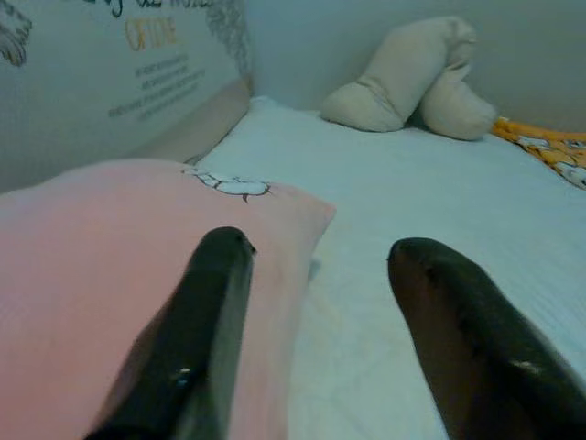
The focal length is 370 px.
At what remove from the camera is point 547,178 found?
2.734 ft

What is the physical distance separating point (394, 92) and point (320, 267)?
0.718m

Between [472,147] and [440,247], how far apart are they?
39.50 inches

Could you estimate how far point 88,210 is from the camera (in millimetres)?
239

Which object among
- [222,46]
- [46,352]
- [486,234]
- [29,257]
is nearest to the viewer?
[46,352]

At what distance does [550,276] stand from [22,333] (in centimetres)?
55.7

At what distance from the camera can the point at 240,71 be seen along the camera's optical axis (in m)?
1.048

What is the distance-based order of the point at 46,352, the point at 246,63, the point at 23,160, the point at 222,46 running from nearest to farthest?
the point at 46,352 → the point at 23,160 → the point at 222,46 → the point at 246,63

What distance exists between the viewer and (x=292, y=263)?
0.271 metres

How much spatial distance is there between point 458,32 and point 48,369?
1101 mm

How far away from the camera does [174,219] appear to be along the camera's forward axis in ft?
0.808

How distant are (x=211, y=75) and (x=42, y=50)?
50.7 centimetres

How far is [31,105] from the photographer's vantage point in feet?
1.139

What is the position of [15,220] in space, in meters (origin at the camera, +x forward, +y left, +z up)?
(0.216, 0.163, -0.002)

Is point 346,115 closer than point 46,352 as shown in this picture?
No

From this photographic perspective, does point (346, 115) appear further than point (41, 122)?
Yes

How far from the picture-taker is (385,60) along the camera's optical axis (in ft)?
3.305

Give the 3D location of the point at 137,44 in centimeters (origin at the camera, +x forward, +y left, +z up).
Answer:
(52.8, 22.4, 24.7)

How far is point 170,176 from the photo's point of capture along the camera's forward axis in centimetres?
31.0

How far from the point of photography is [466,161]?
0.863m

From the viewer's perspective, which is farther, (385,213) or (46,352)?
(385,213)

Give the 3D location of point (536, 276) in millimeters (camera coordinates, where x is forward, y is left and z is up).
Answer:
(481, -313, -76)

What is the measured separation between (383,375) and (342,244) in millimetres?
204
